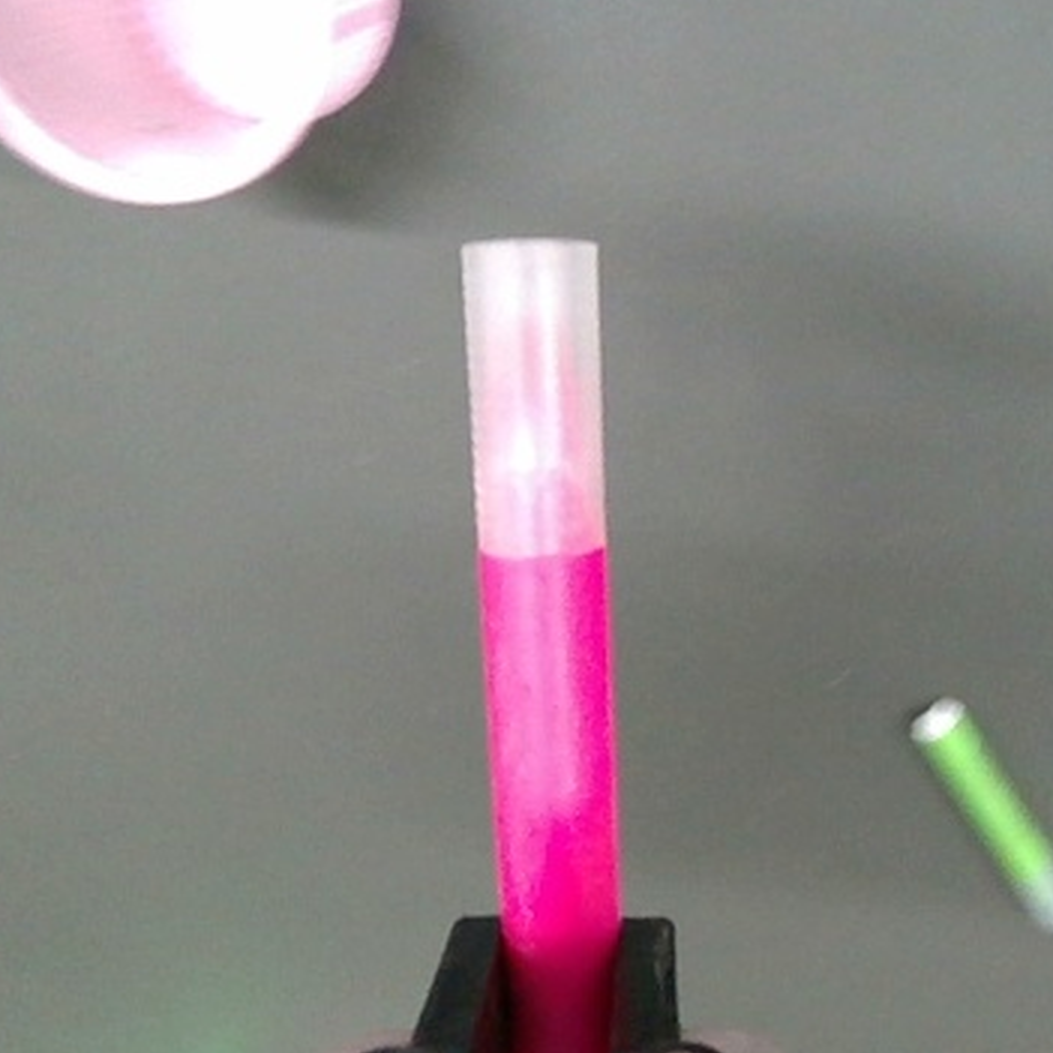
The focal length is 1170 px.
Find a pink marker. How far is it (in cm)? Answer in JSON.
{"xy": [553, 763], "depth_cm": 13.4}
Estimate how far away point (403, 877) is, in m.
0.53
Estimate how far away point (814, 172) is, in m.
0.37
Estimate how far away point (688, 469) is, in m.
0.43
